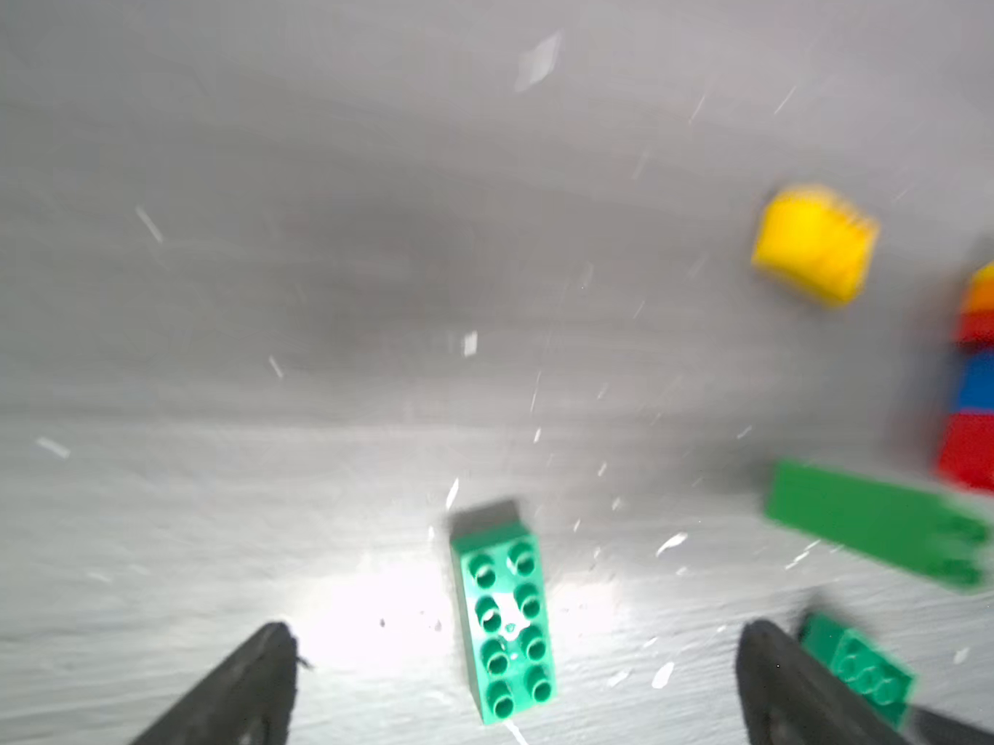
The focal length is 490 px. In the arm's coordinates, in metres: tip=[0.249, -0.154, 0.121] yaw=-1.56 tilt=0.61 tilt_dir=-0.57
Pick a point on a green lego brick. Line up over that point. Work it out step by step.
Green lego brick: pixel (497, 568)
Going straight down, the gripper lands at: (415, 522)
Error right in the picture ≈ 0.028 m
Error up in the picture ≈ -0.014 m
Picture right, in the arm's axes = (cos(yaw), sin(yaw)) = (cos(-1.56), sin(-1.56)) = (0.011, -1.000)
Picture up, in the arm's axes = (-sin(yaw), cos(yaw)) = (1.000, 0.011)
Move = error right × picture right + error up × picture up = 0.028 × (0.011, -1.000) + (-0.014) × (1.000, 0.011) = (-0.014, -0.028) m
Target = tip + move = (0.249, -0.154) + (-0.014, -0.028) = (0.235, -0.182) m
Distance to move = √((-0.014)² + (-0.028)²) = 0.031 m
Already lined up (within 0.02 m)? 0.031 ≥ 0.02, so no
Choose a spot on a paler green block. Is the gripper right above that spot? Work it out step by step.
Paler green block: pixel (875, 677)
Going straight down, the gripper lands at: (415, 522)
Error right in the picture ≈ 0.228 m
Error up in the picture ≈ -0.088 m
Picture right, in the arm's axes = (cos(yaw), sin(yaw)) = (cos(-1.56), sin(-1.56)) = (0.011, -1.000)
Picture up, in the arm's axes = (-sin(yaw), cos(yaw)) = (1.000, 0.011)
Move = error right × picture right + error up × picture up = 0.228 × (0.011, -1.000) + (-0.088) × (1.000, 0.011) = (-0.085, -0.229) m
Target = tip + move = (0.249, -0.154) + (-0.085, -0.229) = (0.164, -0.383) m
Distance to move = √((-0.085)² + (-0.229)²) = 0.244 m
Lined up (within 0.02 m)? 0.244 ≥ 0.02, so no
